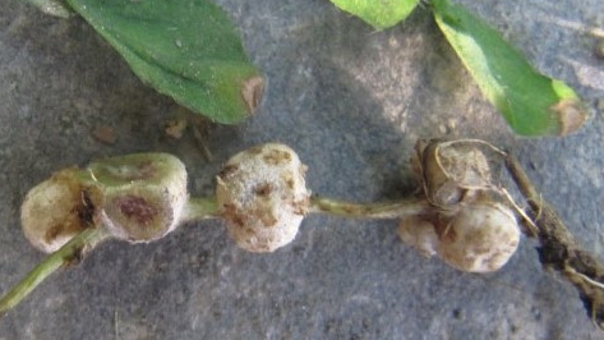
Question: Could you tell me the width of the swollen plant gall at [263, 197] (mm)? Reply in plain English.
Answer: About 9 mm, judging by the image.

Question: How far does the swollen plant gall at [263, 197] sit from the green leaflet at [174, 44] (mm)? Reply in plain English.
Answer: Somewhere around 18 mm.

